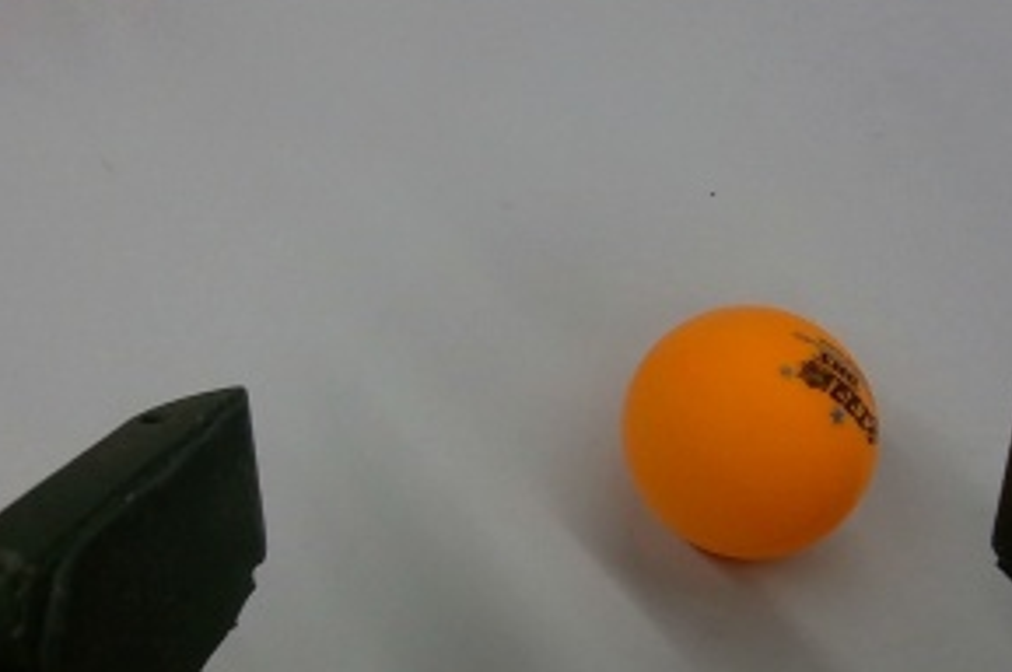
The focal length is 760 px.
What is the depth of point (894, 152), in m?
0.178
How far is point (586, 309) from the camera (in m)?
0.154
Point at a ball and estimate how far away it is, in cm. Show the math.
Position in the image: (751, 432)
Opposite edges: (660, 341), (838, 519)
Apparent size = √((838 − 660)² + (519 − 341)²) = 252 px
Real size ≈ 3.7 cm
Distance = focal length × real size ÷ apparent size = 760 × 3.7 ÷ 252 = 11.2 cm
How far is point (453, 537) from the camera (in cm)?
13.1
